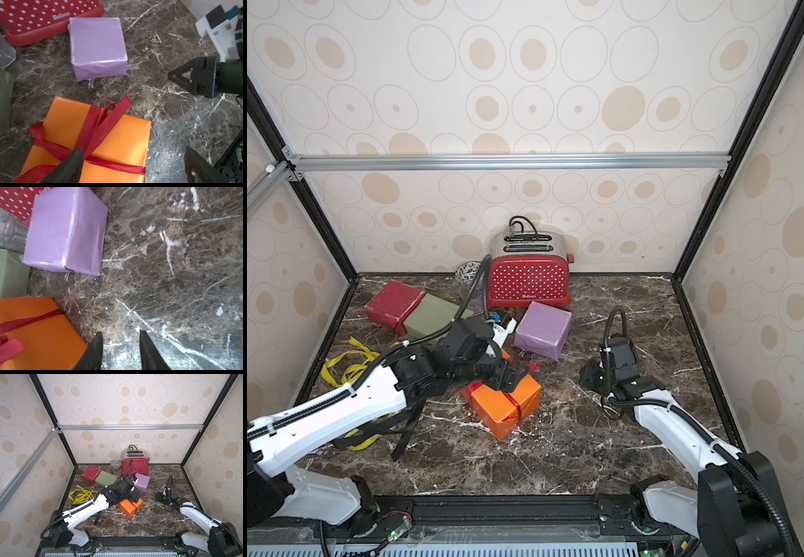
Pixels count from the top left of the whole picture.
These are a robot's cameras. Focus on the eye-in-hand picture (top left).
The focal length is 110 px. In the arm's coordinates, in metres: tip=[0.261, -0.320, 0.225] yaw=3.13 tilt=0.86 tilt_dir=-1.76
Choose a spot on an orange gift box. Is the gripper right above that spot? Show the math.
Orange gift box: pixel (116, 137)
Going straight down, the gripper lands at: (120, 146)
Error right in the picture ≈ -0.008 m
Error up in the picture ≈ 0.013 m
Picture right, in the arm's axes = (cos(yaw), sin(yaw)) = (cos(3.13), sin(3.13)) = (-1.000, 0.012)
Picture up, in the arm's axes = (-sin(yaw), cos(yaw)) = (-0.012, -1.000)
Move = error right · picture right + error up · picture up = -0.008 · (-1.000, 0.012) + 0.013 · (-0.012, -1.000) = (0.008, -0.013) m
Target = tip + move = (0.261, -0.320) + (0.008, -0.013) = (0.269, -0.333) m
Distance to move = √(0.008² + (-0.013)²) = 0.015 m
Lined up (within 0.02 m)? 0.015 < 0.02, so yes
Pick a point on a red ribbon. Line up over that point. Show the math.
Red ribbon: pixel (106, 121)
Going straight down, the gripper lands at: (120, 146)
Error right in the picture ≈ -0.026 m
Error up in the picture ≈ 0.036 m
Picture right, in the arm's axes = (cos(yaw), sin(yaw)) = (cos(3.13), sin(3.13)) = (-1.000, 0.012)
Picture up, in the arm's axes = (-sin(yaw), cos(yaw)) = (-0.012, -1.000)
Move = error right · picture right + error up · picture up = -0.026 · (-1.000, 0.012) + 0.036 · (-0.012, -1.000) = (0.026, -0.036) m
Target = tip + move = (0.261, -0.320) + (0.026, -0.036) = (0.287, -0.356) m
Distance to move = √(0.026² + (-0.036)²) = 0.044 m
Lined up already (within 0.02 m)? 0.044 ≥ 0.02, so no
